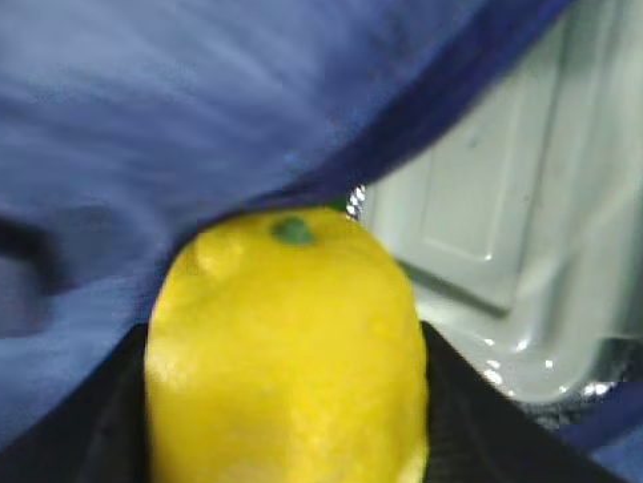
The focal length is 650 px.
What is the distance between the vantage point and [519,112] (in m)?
0.255

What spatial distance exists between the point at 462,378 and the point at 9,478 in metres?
0.061

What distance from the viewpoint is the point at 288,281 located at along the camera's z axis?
0.100 metres

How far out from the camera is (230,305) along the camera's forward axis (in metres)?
0.098

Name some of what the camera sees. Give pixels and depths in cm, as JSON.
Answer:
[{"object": "yellow lemon", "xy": [282, 386], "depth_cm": 9.4}]

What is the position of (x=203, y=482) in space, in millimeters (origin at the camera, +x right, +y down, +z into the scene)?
(-17, 34, 94)

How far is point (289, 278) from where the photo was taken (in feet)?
0.330

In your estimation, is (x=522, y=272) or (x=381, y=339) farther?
(x=522, y=272)

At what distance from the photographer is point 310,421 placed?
3.69 inches

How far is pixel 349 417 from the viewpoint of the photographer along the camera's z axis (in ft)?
0.315

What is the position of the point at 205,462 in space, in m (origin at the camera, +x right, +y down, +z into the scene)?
(-0.017, 0.032, 0.094)

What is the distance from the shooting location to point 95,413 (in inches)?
3.41

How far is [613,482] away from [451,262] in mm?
218

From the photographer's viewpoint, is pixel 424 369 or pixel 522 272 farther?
pixel 522 272

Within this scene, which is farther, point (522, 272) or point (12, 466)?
point (522, 272)

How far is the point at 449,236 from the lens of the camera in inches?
11.40

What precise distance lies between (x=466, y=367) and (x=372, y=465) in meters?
0.020

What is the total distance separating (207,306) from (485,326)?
7.85 inches
